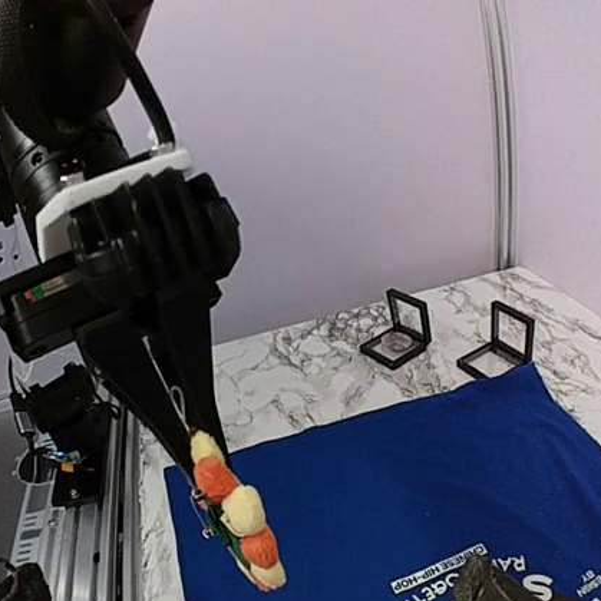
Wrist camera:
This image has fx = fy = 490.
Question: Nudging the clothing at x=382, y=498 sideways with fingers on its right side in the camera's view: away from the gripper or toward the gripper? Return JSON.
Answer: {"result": "toward the gripper"}

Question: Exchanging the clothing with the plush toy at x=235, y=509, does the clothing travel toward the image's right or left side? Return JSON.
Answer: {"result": "left"}

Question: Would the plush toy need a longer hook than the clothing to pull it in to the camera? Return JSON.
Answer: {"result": "no"}

